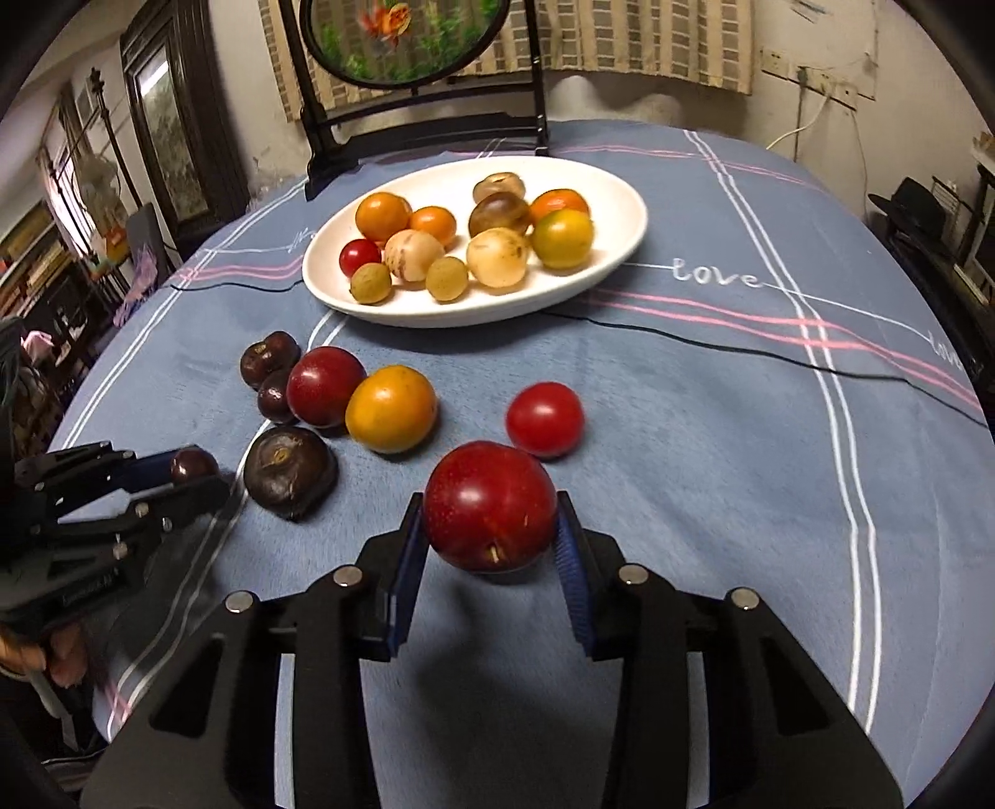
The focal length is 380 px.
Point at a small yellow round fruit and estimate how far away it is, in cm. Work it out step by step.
Position in the image: (392, 408)
Edges: (366, 447), (419, 373)
Span in the image = √((419 − 366)² + (447 − 373)²) = 91 px
Real span ≈ 3.9 cm
Distance from the camera = focal length × real span / span in the image = 380 × 3.9 / 91 = 16.3 cm
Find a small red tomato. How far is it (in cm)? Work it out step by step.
Position in the image: (544, 422)
Edges: (511, 438), (580, 403)
Span in the image = √((580 − 511)² + (438 − 403)²) = 77 px
Real span ≈ 3.1 cm
Distance from the camera = focal length × real span / span in the image = 380 × 3.1 / 77 = 15.3 cm
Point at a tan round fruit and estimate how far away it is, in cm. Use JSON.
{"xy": [447, 279], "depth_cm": 21.4}
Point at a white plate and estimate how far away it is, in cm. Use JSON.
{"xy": [616, 206], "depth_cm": 25.1}
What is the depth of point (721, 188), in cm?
29.9
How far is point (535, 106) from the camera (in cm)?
38.2
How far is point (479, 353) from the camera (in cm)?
20.3
